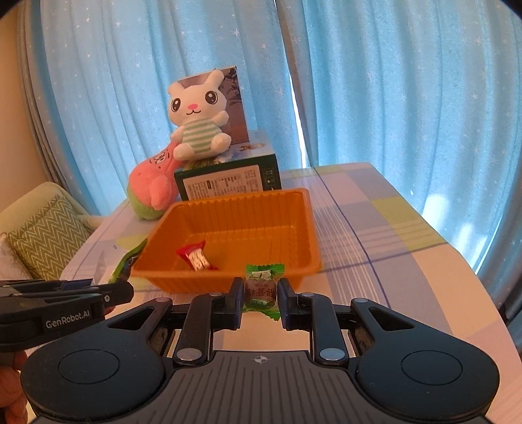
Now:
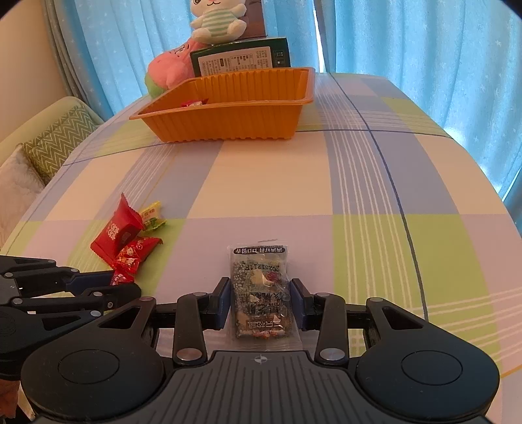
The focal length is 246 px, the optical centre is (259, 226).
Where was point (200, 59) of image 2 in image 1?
[185, 181]
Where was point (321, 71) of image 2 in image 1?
[305, 165]
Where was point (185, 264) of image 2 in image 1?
out of view
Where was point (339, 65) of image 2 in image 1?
[320, 153]
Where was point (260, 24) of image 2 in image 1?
[243, 128]
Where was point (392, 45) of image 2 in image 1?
[373, 126]
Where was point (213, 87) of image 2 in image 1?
[203, 214]
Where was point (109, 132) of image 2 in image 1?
[98, 255]
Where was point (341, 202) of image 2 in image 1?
hidden
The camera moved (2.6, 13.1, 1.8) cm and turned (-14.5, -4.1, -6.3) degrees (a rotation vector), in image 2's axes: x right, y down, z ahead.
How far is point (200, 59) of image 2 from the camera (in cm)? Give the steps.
Match in image 1: (185, 181)
Lens distortion: too large to triangulate
Estimated depth ~ 40.8 cm
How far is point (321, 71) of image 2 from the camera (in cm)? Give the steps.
Match in image 1: (305, 165)
Lens distortion: too large to triangulate
Estimated depth ~ 60.9 cm
